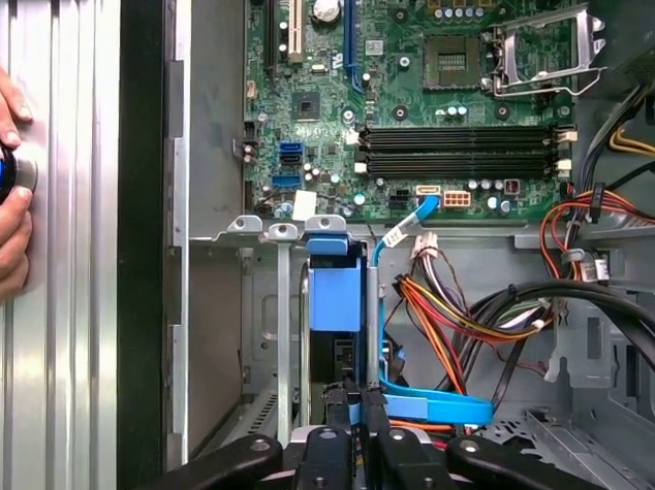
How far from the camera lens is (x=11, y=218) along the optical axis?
1.089 feet

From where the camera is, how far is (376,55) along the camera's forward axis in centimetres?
31.6

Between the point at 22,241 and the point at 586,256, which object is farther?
the point at 22,241

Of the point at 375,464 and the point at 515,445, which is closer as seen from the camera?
the point at 375,464

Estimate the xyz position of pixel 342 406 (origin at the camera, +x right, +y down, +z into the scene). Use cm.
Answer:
(0.5, 5.7, 14.2)

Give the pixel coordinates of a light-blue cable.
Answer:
[431,401]

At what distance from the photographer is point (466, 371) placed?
0.259 meters

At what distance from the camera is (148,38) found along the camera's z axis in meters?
0.165

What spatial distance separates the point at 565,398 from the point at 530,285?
0.120 meters

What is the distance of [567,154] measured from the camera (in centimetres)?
28.1

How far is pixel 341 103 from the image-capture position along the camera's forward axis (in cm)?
31.8

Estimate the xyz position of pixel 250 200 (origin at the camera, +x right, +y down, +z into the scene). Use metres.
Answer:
(-0.060, -0.034, 0.317)

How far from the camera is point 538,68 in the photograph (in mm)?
304

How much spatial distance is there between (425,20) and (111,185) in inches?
11.47

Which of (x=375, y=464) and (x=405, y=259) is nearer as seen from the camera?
(x=375, y=464)

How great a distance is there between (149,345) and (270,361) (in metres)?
0.180

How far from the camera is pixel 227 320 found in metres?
0.292

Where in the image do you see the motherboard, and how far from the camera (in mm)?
[431,112], 311 mm

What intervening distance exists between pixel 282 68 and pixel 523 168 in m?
0.198

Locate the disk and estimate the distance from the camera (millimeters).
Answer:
[335, 308], 172 millimeters
